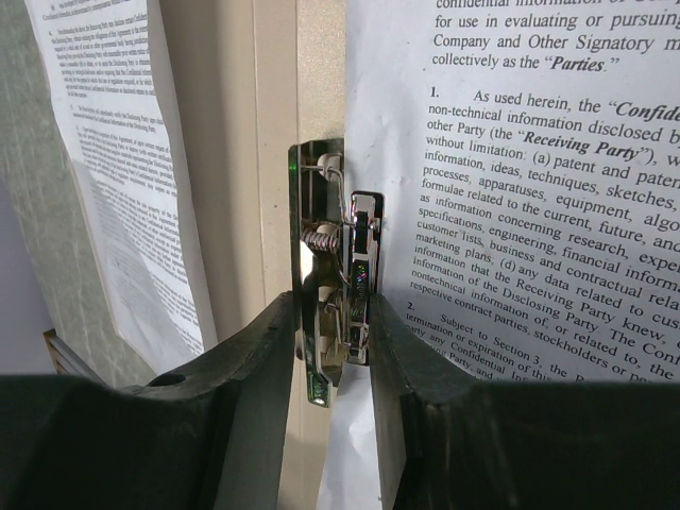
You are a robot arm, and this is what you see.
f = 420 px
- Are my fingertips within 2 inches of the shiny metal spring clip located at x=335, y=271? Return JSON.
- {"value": true}
